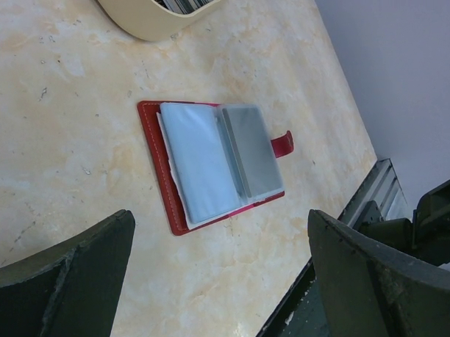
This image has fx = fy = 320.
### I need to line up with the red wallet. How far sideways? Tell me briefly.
About 53 millimetres left.

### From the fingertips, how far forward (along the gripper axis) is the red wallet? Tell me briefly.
Approx. 112 millimetres.

